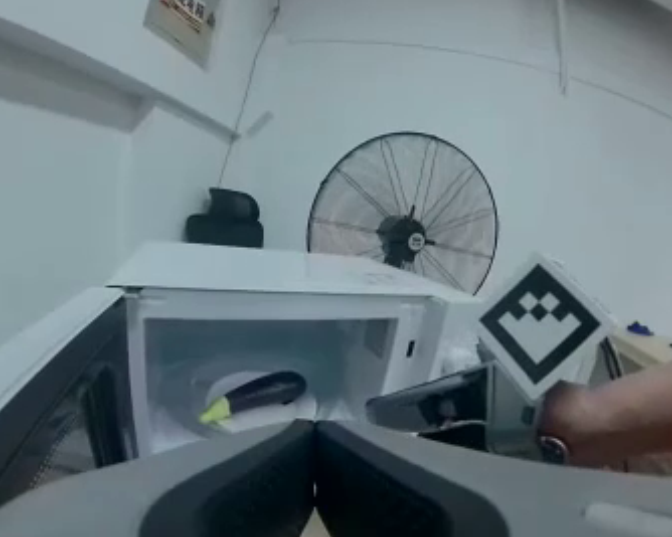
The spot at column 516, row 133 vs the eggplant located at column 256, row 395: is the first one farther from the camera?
yes

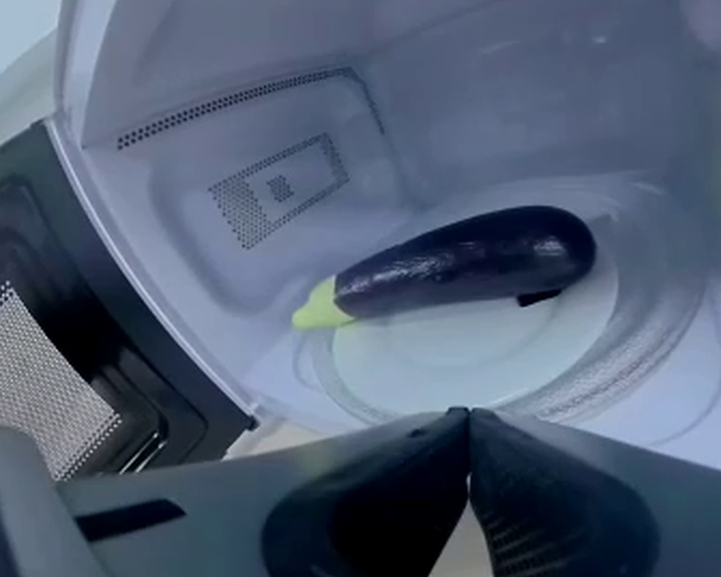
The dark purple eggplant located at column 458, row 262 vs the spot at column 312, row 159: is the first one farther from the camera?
no

